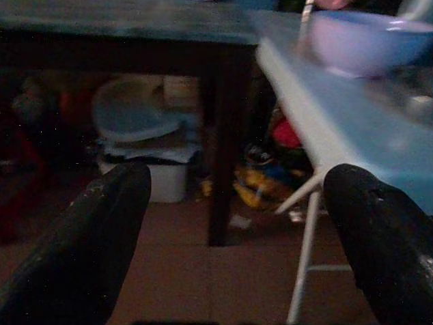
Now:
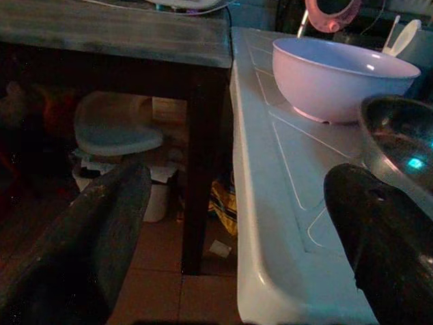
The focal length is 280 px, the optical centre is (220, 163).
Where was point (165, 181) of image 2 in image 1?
[186, 161]
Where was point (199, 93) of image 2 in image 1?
[228, 70]
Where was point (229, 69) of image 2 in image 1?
[258, 45]
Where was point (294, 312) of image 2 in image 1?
hidden
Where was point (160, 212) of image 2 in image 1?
[181, 193]
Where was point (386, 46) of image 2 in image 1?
[400, 13]
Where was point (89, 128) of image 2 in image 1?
[107, 116]
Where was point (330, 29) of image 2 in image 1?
[335, 5]
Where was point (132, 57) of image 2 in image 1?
[168, 40]
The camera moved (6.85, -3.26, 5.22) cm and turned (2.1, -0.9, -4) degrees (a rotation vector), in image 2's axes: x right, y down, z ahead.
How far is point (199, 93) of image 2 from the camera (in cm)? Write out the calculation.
Same point in image 1: (228, 70)
Lens distortion: small
With the camera's turn undone = (228, 70) rotated by (-2.1, 0.9, 4) degrees = (238, 82)
Shift in x = 238 - 199 = 39 px
Pixels from centre = 238 - 220 = 18 px
Depth = (focal length · move right - pixels from centre · move ahead) / shift = (280 · 6.85 - 18 · 5.22) / 39 = (1918 - 93.96) / 39 = 1824.04 / 39 = 46.8 cm
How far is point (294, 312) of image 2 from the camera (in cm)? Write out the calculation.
Same point in image 1: hidden, so can't triangulate
Depth ≈ 13.5 cm
